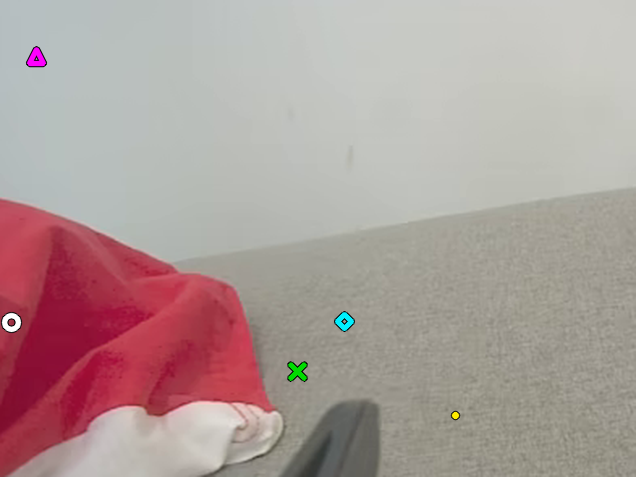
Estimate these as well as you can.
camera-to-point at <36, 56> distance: 25.9 in
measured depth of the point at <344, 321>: 14.0 in
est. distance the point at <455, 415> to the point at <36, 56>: 19.2 in
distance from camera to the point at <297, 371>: 12.7 in
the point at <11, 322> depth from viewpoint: 10.4 in
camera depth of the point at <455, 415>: 10.4 in
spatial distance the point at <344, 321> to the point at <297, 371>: 1.6 in
